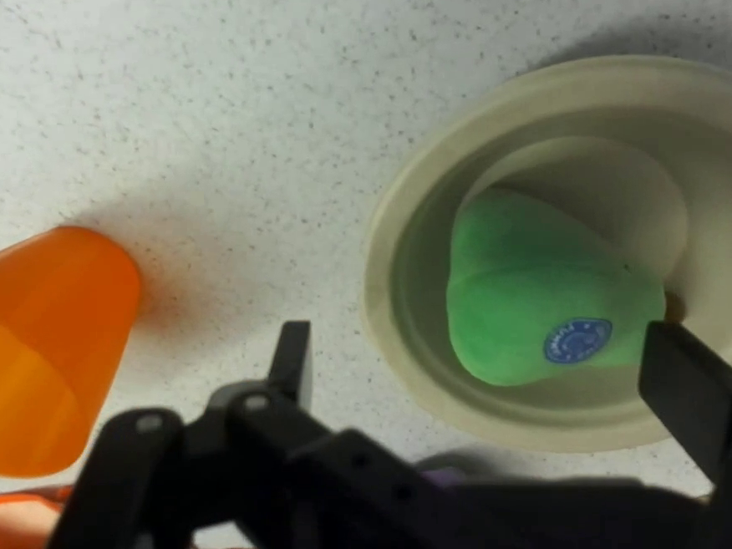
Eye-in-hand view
distance the bowl seen at (601, 69) and the plushie seen at (534, 281)
(in millimetres) Format: JSON
Answer: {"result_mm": 67}
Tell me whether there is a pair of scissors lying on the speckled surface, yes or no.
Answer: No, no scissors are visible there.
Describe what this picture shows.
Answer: A black gripper hovers over a speckled white surface holding a beige bowl with a soft green object inside, with an orange cup lying to the left.
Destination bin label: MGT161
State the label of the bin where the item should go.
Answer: MGT161
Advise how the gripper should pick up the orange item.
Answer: Grip it gently around its sides so the thin wall isn't squashed.
